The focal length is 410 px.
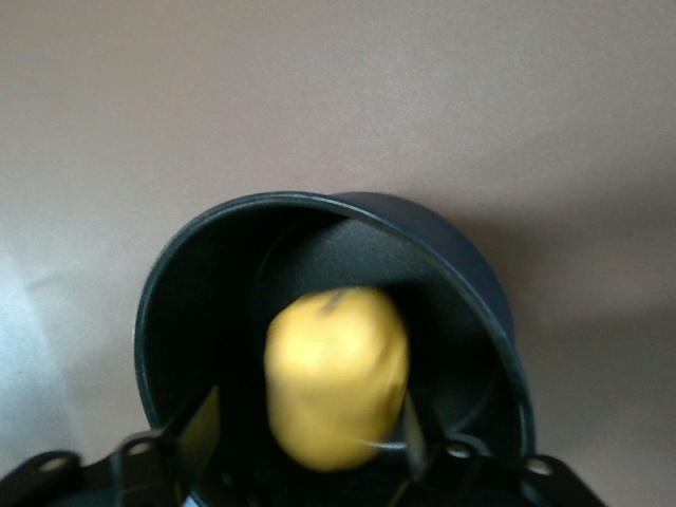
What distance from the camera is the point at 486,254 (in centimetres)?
20.4

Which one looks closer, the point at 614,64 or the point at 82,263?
the point at 614,64

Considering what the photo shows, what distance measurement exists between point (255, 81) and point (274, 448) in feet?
0.661

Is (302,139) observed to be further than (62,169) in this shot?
No

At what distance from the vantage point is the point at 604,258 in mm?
184

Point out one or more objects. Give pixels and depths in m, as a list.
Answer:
- potato (337, 375): 0.166 m

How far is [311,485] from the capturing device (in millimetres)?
200

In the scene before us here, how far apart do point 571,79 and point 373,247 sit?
0.386 feet

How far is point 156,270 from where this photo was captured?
172 mm

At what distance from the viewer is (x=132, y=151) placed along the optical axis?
28.0 centimetres

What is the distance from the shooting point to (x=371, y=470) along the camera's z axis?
211 mm

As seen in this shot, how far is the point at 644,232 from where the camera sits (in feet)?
0.577

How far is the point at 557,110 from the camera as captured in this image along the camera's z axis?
0.591 ft

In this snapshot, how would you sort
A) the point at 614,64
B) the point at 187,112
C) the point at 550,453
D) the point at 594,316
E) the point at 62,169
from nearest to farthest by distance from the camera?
the point at 614,64 → the point at 594,316 → the point at 550,453 → the point at 187,112 → the point at 62,169

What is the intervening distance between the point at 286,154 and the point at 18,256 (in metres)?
0.286

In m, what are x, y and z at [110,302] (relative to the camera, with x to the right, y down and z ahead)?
(-0.181, 0.037, 0.320)

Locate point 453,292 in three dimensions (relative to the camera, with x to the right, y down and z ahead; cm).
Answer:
(5.7, 1.9, 20.5)

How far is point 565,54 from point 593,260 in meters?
0.092
